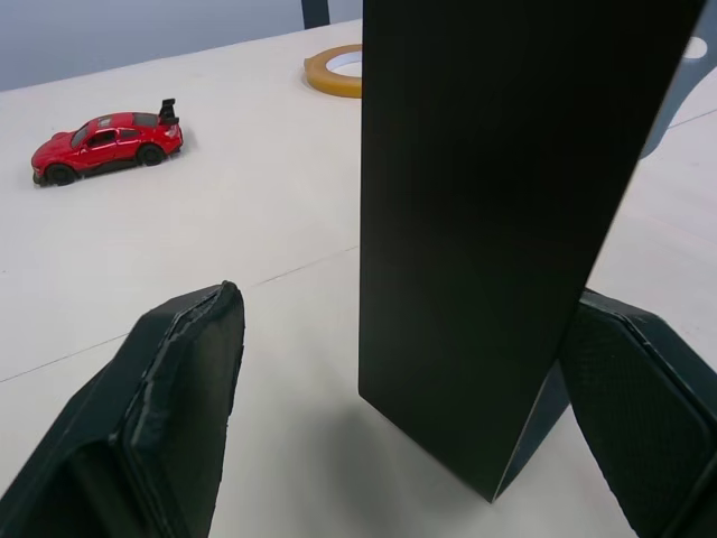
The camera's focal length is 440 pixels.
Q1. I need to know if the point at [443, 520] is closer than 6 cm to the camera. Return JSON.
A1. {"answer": false}

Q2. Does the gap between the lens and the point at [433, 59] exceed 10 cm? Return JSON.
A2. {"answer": false}

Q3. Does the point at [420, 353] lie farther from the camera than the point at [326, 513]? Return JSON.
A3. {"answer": false}

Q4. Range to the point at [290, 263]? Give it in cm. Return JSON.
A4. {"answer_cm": 22.5}

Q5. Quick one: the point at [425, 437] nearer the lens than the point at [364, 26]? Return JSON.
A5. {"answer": false}

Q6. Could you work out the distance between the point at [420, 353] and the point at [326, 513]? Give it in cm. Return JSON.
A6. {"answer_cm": 6.2}

